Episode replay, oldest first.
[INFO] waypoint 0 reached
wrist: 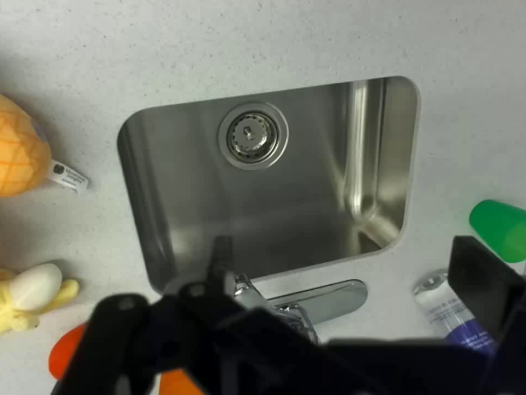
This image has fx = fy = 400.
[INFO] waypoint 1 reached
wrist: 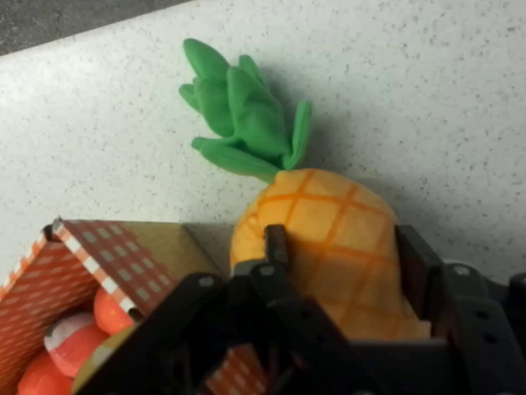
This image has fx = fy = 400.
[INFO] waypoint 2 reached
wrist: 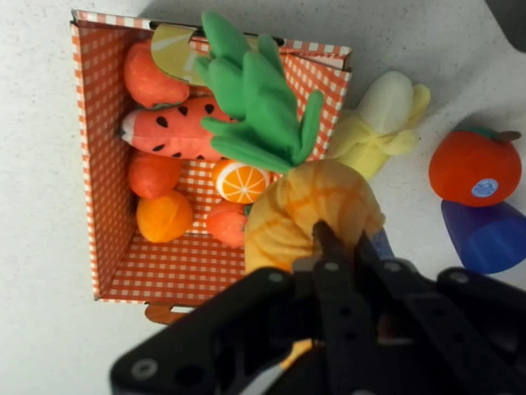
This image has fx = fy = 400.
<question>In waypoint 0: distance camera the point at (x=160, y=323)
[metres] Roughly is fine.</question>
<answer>around 0.11 metres</answer>
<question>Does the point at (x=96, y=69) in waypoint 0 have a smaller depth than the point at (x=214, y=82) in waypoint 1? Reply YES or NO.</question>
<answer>NO</answer>
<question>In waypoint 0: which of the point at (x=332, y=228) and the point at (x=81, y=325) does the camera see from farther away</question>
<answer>the point at (x=332, y=228)</answer>
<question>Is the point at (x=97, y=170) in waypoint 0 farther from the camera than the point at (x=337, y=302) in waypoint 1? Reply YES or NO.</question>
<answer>YES</answer>
